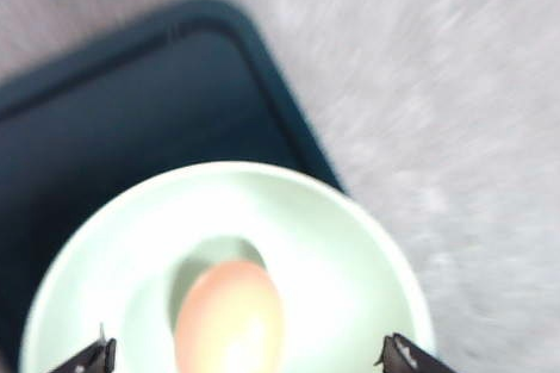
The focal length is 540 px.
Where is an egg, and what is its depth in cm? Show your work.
Location: (230, 323)
Edges: (175, 340), (282, 340)
Size in the image = 282 − 175 = 107 px
Actual size ≈ 4.5 cm
Distance = focal length × actual size ÷ size in the image = 540 × 4.5 ÷ 107 = 22.7 cm
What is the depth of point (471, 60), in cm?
26.8
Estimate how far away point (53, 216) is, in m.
0.234
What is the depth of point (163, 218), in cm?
21.3
